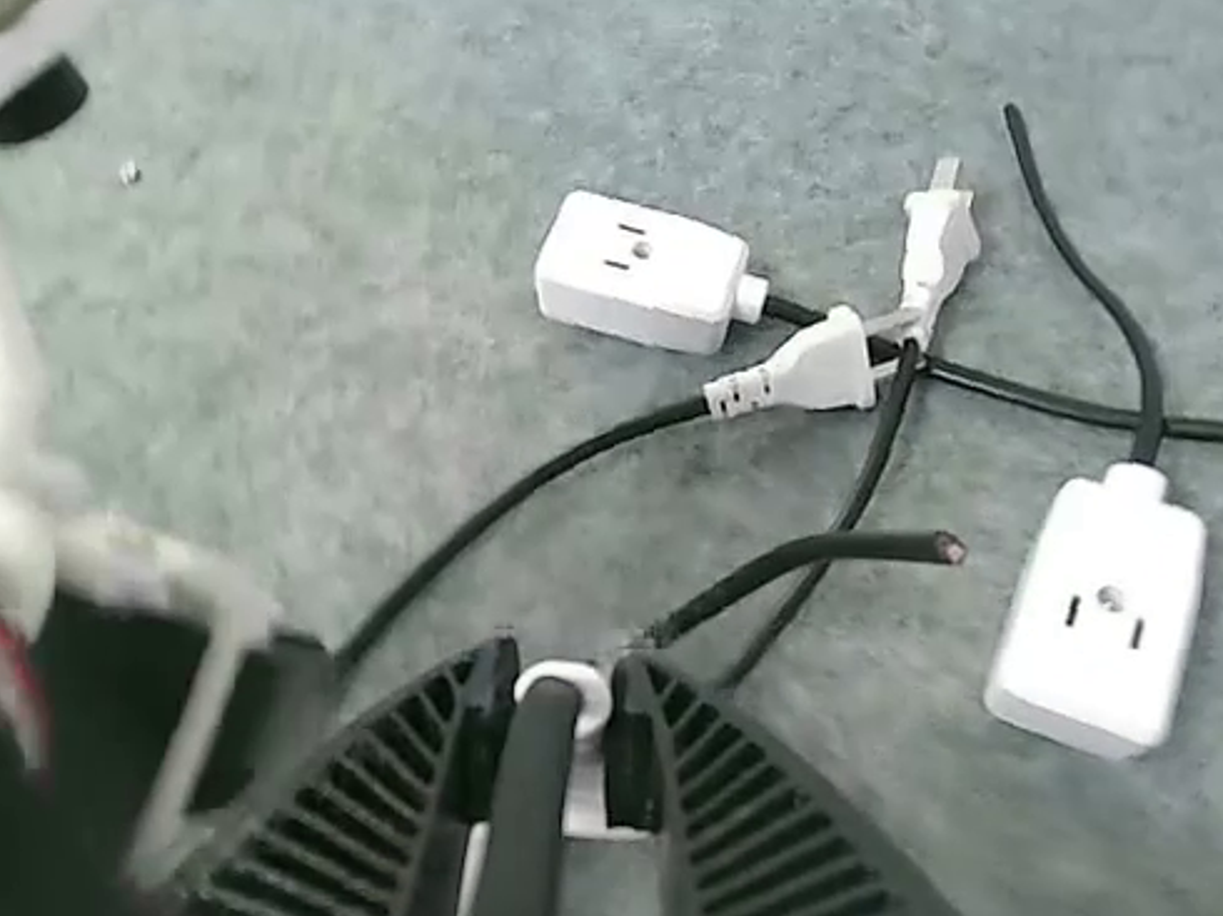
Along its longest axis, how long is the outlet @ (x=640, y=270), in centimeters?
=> ~5.1 centimeters.
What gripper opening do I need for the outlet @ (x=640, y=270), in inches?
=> ~1.3 inches.
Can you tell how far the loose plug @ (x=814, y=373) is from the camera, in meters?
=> ~0.259 meters.
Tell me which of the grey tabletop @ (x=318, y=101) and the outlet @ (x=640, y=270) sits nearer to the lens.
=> The outlet.
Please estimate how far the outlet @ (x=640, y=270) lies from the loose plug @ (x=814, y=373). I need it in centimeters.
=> ~5.1 centimeters.
